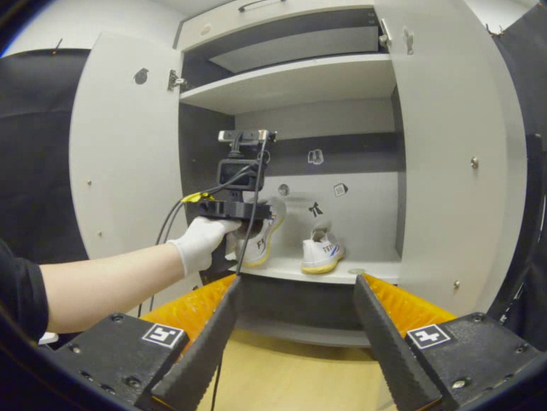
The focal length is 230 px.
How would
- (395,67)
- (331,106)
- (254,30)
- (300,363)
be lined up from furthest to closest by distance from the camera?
(331,106) > (300,363) > (254,30) > (395,67)

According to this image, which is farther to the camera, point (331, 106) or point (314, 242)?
point (331, 106)

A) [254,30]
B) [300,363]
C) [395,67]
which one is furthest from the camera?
[300,363]

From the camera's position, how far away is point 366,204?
1.987ft

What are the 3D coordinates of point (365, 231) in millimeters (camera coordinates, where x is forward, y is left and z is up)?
(622, -266, -88)

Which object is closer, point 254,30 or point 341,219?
point 254,30

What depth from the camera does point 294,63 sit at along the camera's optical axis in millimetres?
329

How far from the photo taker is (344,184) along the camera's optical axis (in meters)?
0.619

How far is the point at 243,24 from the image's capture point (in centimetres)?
33.9

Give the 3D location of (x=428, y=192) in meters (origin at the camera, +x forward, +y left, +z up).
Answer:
(0.208, -0.170, 0.014)

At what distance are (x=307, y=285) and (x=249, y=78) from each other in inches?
27.05

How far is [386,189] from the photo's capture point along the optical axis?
0.575 meters

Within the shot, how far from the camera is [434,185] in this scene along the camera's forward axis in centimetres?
18.6

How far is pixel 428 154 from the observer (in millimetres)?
195

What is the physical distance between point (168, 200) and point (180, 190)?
1.70 inches

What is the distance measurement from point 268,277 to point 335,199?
15.68 inches

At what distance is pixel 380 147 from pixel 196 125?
0.497m

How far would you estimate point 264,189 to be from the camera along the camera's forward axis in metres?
0.715

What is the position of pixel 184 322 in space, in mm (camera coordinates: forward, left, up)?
(90, 44, -64)

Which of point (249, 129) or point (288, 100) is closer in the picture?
point (288, 100)

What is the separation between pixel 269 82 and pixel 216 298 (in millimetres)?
443

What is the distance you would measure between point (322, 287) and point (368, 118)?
1.973 ft

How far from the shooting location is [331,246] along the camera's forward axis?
44.3 cm
